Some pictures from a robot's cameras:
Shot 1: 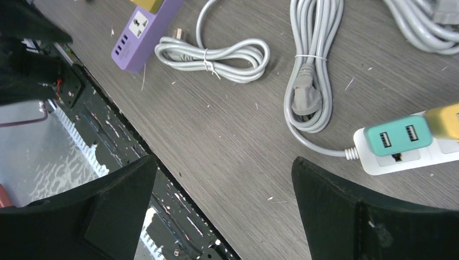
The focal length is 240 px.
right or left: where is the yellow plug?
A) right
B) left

A

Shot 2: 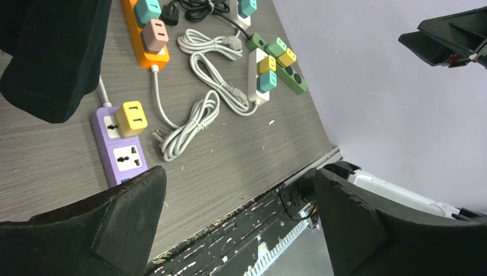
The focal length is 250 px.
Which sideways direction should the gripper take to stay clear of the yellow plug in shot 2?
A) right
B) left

A

